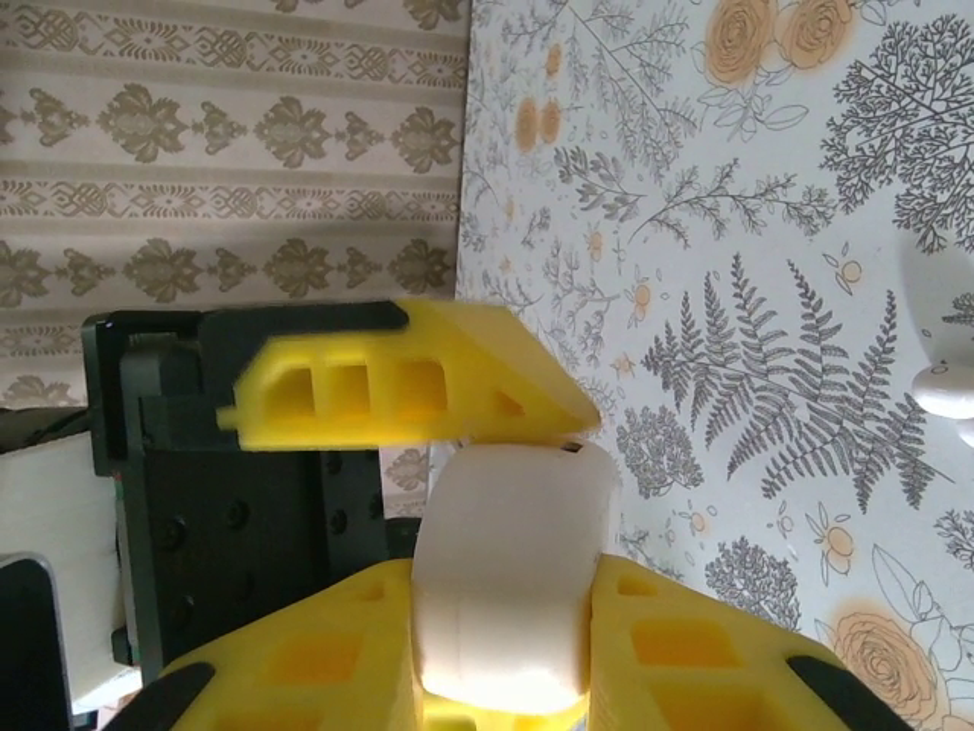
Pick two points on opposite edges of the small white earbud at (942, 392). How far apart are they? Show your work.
Actual span: about 1.6 cm
Edges: (942, 363), (942, 416)
Apparent span = 416 - 363 = 53 px
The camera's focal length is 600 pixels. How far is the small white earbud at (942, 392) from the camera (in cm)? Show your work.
Depth = focal length * actual span / apparent span = 600 * 1.6 / 53 = 18.1 cm
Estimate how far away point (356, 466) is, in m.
0.155
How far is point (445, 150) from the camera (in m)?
0.656
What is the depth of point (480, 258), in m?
0.563
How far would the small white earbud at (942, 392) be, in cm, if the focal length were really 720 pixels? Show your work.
Depth = focal length * actual span / apparent span = 720 * 1.6 / 53 = 21.7 cm
